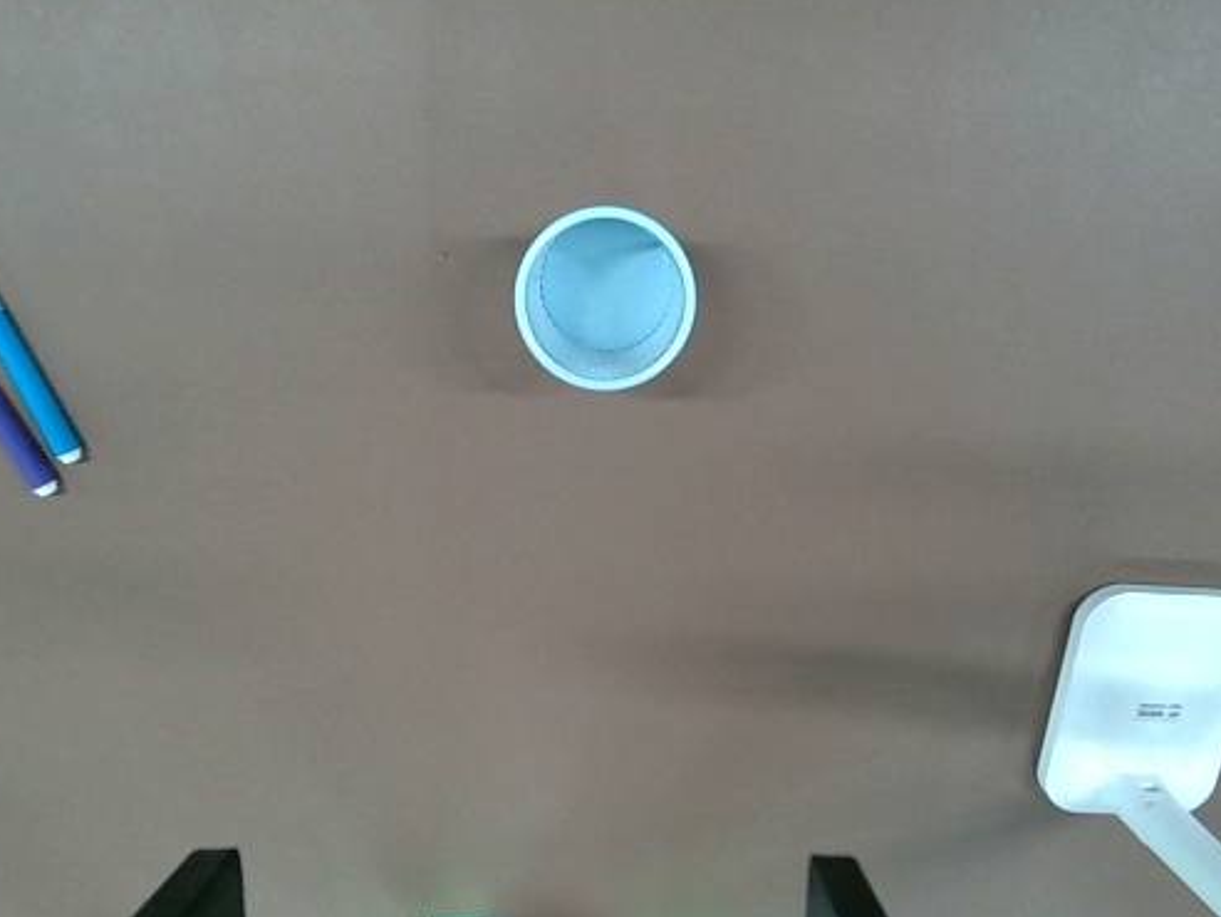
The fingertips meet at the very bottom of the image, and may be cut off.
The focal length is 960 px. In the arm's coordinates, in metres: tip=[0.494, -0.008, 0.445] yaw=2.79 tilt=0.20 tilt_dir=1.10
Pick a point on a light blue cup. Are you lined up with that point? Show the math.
Light blue cup: at (600, 301)
Spot straight below the gripper: (591, 402)
Offset right in the image ≈ 0.006 m
Offset up in the image ≈ 0.062 m
Image right, in the arm's axes = (cos(yaw), sin(yaw)) = (cos(2.79), sin(2.79)) = (-0.939, 0.344)
Image up, in the arm's axes = (-sin(yaw), cos(yaw)) = (-0.344, -0.939)
Move = offset right × image right + offset up × image up = 0.006 × (-0.939, 0.344) + 0.062 × (-0.344, -0.939) = (-0.027, -0.056) m
Goal = tip + move = (0.494, -0.008) + (-0.027, -0.056) = (0.467, -0.064) m
Length of the move = √((-0.027)² + (-0.056)²) = 0.062 m
Lined up (within 0.02 m)? 0.062 ≥ 0.02, so no
